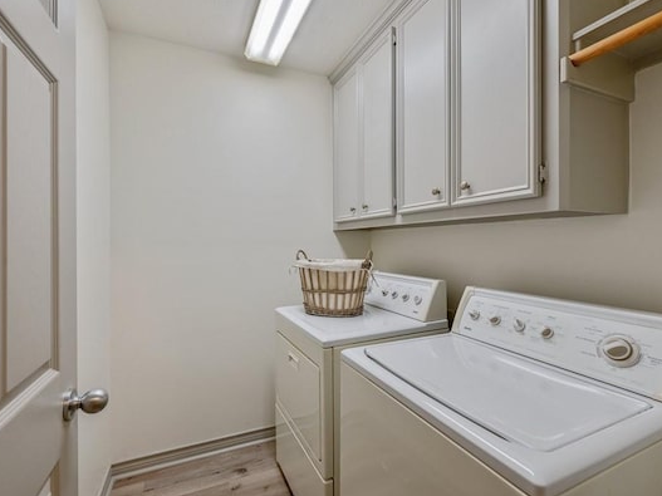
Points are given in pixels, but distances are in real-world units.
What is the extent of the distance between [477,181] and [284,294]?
4.67 ft

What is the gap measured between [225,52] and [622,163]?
207 cm

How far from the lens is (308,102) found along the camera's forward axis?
2286 mm

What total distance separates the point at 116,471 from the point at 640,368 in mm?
2368

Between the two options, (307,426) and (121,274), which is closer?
(307,426)

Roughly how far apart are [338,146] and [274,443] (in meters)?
1.98

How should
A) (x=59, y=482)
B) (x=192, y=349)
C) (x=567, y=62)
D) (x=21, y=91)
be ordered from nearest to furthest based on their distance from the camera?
1. (x=21, y=91)
2. (x=59, y=482)
3. (x=567, y=62)
4. (x=192, y=349)

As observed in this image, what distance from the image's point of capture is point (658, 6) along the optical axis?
863 mm

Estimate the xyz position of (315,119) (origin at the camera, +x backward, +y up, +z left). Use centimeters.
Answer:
(-231, 89, 11)

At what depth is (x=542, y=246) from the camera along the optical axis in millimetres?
1352

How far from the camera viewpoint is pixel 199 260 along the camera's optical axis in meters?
2.01

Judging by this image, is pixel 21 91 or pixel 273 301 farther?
pixel 273 301

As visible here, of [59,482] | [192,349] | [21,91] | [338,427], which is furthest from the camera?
[192,349]

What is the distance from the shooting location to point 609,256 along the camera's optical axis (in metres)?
1.15

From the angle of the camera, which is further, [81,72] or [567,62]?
[81,72]

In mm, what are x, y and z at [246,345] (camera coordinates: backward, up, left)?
(-2127, -626, 541)

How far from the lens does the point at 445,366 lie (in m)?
1.03

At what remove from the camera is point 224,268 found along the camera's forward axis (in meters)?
2.07

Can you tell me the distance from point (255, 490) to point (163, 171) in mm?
1817

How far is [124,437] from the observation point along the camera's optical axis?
72.9 inches

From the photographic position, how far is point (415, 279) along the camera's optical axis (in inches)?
65.4

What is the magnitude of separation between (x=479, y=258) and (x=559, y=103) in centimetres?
80

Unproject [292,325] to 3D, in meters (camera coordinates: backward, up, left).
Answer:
(-1.57, -0.37, 0.19)
